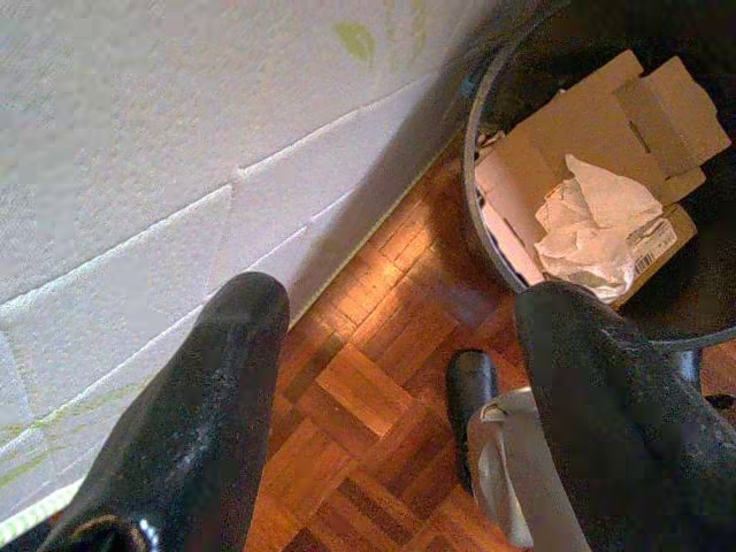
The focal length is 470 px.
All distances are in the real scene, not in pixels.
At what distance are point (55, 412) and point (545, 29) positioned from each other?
1.521 ft

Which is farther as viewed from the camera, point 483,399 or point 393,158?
point 483,399

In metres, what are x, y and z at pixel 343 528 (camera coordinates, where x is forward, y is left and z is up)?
(0.640, 0.035, -0.339)

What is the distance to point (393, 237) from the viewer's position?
62.3 cm

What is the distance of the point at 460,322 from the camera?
617 millimetres

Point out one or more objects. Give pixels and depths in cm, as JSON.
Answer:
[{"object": "upright mattress", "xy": [148, 173], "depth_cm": 17.6}, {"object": "parquet floor", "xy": [368, 378], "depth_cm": 63.2}]

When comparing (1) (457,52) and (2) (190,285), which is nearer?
(2) (190,285)

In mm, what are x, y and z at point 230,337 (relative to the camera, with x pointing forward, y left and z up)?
(74, 22, -9)

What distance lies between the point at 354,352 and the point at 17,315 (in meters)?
0.478

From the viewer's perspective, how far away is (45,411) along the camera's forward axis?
0.814 ft

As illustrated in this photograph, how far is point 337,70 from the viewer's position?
237 millimetres

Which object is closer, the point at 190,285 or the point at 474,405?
the point at 190,285

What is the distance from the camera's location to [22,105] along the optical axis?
0.119m

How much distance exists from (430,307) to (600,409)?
1.838 feet

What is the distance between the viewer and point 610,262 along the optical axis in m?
0.454

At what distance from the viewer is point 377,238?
626 mm

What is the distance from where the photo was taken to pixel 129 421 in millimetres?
61

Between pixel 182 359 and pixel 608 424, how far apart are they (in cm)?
6.2
